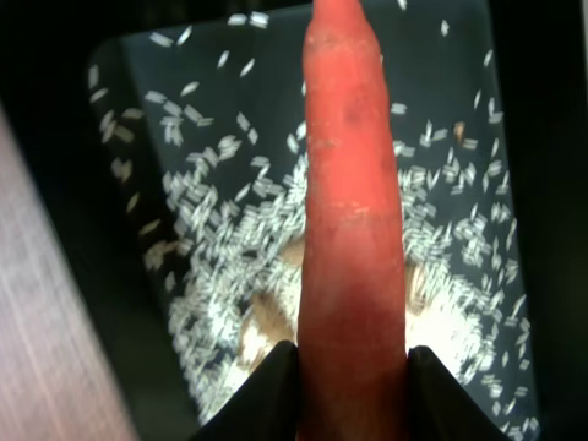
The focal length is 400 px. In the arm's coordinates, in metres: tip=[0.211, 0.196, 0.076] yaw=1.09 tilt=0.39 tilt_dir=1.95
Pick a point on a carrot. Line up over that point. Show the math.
Carrot: pixel (350, 316)
Where the gripper would land: (349, 362)
Gap right in the image ≈ -0.003 m
Gap up in the image ≈ 0.016 m
Image right, in the arm's axes = (cos(yaw), sin(yaw)) = (cos(1.09), sin(1.09)) = (0.462, 0.887)
Image up, in the arm's axes = (-sin(yaw), cos(yaw)) = (-0.887, 0.462)
Move = gap right × image right + gap up × image up = -0.003 × (0.462, 0.887) + 0.016 × (-0.887, 0.462) = (-0.016, 0.005) m
New position = tip + move = (0.211, 0.196) + (-0.016, 0.005) = (0.195, 0.201) m
Length of the move = √((-0.016)² + 0.005²) = 0.017 m
Lined up already (within 0.02 m)? 0.017 < 0.02, so yes
